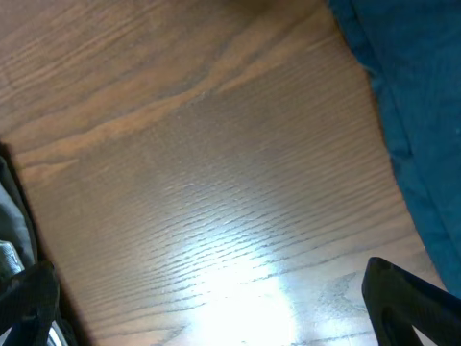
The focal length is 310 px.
(1) For a student exercise: find the displacement, in the gripper frame, from the fingertips to the blue cloth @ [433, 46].
Solution: Go 15.5 cm to the right, 6.1 cm up and 15.9 cm forward.
